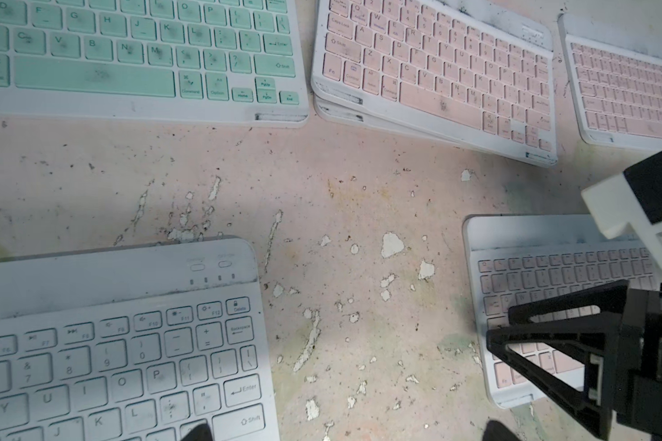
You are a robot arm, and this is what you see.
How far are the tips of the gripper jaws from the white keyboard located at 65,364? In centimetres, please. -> 17.1
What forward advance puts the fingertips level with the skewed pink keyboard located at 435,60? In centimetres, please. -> 24.1
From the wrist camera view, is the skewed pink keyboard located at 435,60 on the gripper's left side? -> no
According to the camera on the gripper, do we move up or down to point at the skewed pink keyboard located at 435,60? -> up
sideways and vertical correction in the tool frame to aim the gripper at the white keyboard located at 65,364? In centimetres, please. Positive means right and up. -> (-15.6, -4.0)
